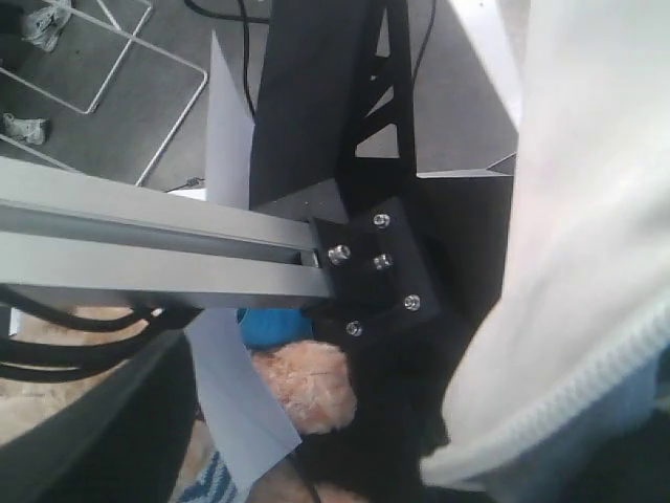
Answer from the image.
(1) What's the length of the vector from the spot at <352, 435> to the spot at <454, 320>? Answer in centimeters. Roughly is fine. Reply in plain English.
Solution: Going straight from the spot at <352, 435> to the spot at <454, 320> covers 14 cm.
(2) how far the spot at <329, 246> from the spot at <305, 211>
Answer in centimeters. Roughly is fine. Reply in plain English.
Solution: The direct distance between the spot at <329, 246> and the spot at <305, 211> works out to 24 cm.
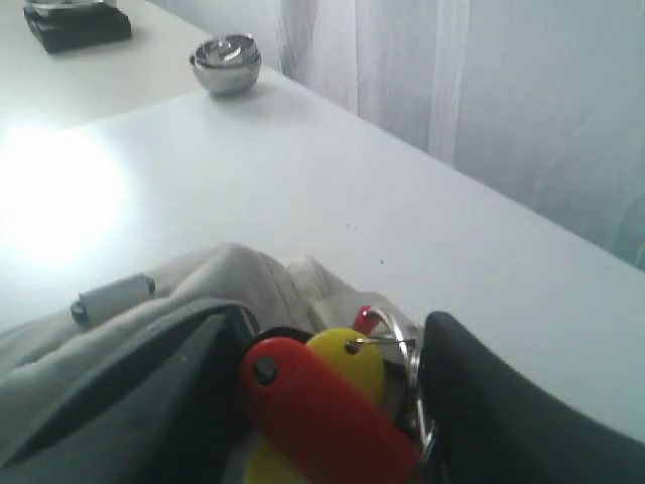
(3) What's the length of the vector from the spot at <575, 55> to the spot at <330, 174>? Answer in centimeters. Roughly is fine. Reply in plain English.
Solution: Going straight from the spot at <575, 55> to the spot at <330, 174> covers 36 cm.
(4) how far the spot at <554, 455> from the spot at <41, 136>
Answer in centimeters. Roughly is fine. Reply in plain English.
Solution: The direct distance between the spot at <554, 455> and the spot at <41, 136> works out to 100 cm.
